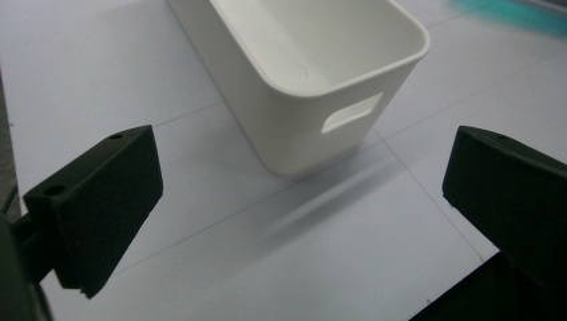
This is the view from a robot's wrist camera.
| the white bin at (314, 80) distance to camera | 25.6 centimetres |
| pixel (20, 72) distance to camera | 23.9 centimetres |
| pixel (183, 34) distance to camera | 27.8 centimetres |
